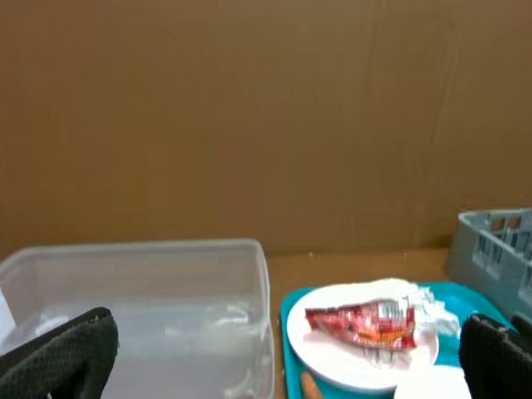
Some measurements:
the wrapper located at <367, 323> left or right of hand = Right.
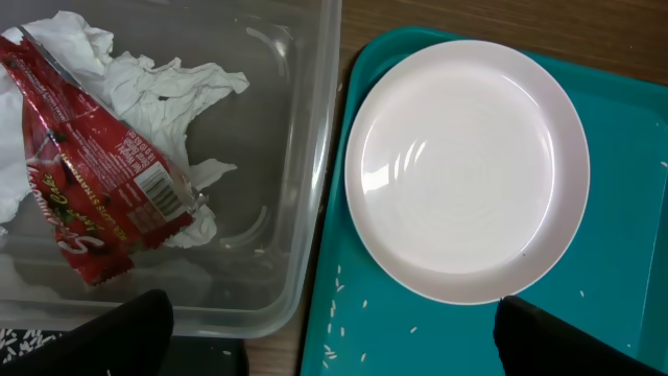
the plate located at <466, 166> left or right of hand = Right.
